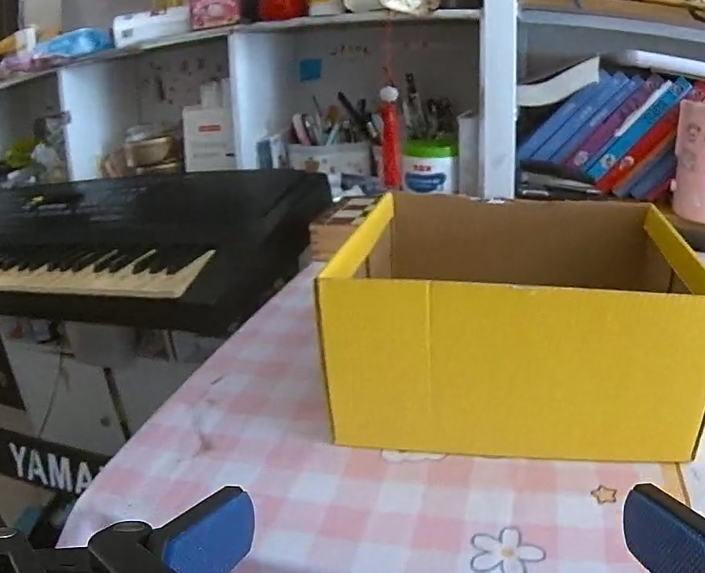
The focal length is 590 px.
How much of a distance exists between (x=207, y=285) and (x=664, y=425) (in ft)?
1.55

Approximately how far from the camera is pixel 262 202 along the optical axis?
2.569 ft

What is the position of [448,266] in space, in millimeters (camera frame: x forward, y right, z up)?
(523, 86, 18)

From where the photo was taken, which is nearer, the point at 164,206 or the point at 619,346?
the point at 619,346

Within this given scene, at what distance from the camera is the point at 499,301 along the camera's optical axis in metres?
0.30

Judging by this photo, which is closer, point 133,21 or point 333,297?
point 333,297

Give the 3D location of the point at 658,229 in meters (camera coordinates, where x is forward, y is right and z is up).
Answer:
(0.422, 0.240, 0.050)

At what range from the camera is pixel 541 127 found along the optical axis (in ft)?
2.60

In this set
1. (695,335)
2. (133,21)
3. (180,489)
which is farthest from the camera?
(133,21)

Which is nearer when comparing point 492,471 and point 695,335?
point 695,335

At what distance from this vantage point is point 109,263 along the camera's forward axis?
0.72 metres

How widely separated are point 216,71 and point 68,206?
423mm

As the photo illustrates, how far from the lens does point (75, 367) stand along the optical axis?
1.21m

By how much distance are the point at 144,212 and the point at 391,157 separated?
358 mm

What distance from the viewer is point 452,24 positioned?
91.8 cm

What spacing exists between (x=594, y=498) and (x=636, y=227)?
0.26 m

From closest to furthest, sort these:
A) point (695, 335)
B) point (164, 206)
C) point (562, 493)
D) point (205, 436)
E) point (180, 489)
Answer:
1. point (695, 335)
2. point (562, 493)
3. point (180, 489)
4. point (205, 436)
5. point (164, 206)

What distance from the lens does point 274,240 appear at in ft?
2.33

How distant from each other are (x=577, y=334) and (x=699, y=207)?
20.48 inches

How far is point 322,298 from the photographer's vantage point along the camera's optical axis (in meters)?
0.33

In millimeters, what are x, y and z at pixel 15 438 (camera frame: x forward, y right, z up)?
(1021, -694, -280)

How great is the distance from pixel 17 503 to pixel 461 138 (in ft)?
4.13

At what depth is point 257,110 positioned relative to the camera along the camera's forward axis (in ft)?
3.14
